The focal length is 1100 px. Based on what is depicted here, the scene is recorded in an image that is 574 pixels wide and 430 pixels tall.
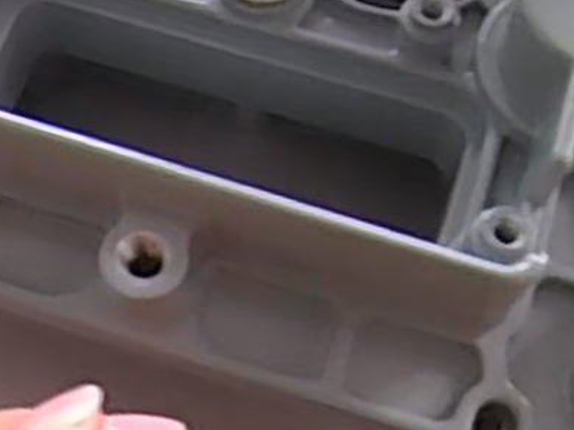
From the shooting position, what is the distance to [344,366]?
143mm

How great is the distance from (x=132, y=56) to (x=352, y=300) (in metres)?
0.064

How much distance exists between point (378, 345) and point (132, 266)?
0.034m

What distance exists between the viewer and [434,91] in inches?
6.35

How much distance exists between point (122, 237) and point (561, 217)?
0.061 metres

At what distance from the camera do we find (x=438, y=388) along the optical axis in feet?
0.476

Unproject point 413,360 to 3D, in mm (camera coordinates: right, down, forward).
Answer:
(16, 19, 146)

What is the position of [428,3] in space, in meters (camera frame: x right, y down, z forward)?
(0.020, -0.030, 0.155)

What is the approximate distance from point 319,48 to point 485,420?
58mm

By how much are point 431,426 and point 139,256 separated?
0.139 feet

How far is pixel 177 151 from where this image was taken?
209 mm

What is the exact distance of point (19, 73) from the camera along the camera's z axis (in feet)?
0.570

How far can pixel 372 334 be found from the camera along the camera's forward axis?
5.74 inches

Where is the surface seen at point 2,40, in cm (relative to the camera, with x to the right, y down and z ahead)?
(-4.4, -2.7, 16.5)

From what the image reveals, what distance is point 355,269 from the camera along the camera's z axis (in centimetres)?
14.4

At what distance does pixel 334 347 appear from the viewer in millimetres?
144

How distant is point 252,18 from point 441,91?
0.097 ft

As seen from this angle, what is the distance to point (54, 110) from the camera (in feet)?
0.655
